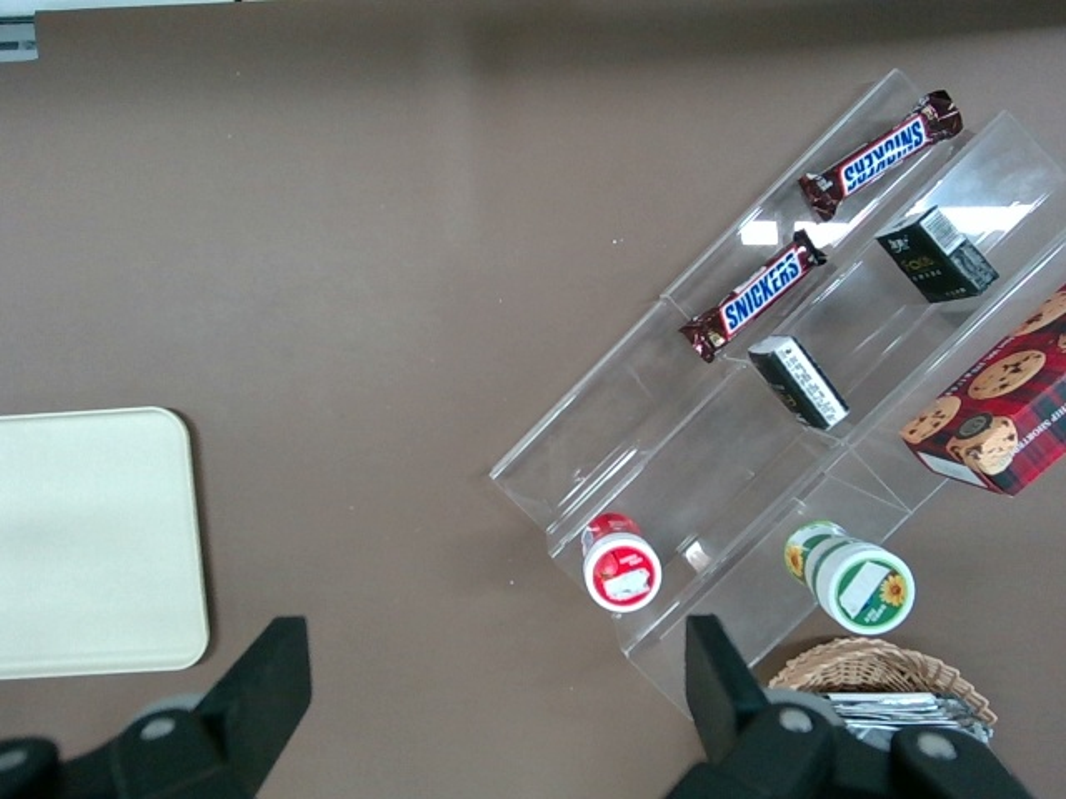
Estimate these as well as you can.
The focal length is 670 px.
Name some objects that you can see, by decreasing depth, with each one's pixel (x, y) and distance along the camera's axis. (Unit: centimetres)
1. brown chocolate bar: [717, 327], 53.1 cm
2. white red container: [622, 571], 41.6 cm
3. white green container: [866, 588], 38.1 cm

